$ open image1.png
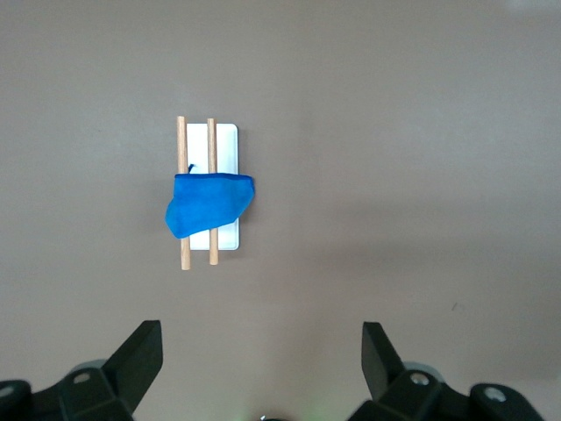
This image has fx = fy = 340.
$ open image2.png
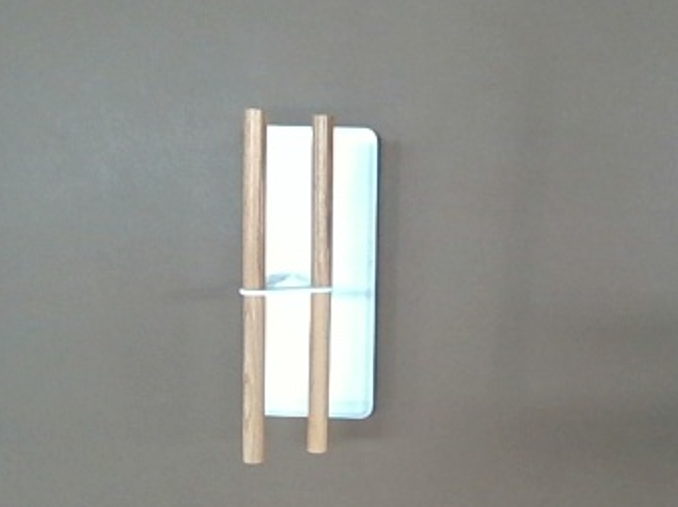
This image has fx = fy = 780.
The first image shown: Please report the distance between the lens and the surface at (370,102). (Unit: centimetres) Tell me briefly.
Its depth is about 64.4 centimetres.

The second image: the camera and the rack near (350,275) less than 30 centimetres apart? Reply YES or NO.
NO

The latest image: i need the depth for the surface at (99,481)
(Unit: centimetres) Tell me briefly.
Maybe 68.9 centimetres.

